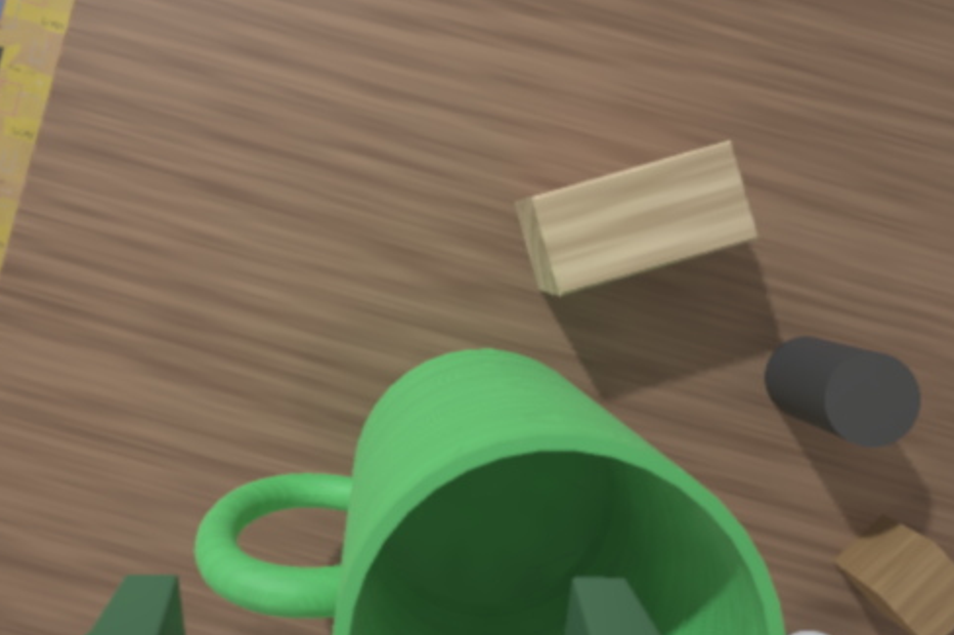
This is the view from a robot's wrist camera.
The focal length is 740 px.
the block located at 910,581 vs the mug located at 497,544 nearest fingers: mug
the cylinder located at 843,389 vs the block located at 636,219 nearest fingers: block
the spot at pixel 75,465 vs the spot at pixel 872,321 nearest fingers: spot at pixel 75,465
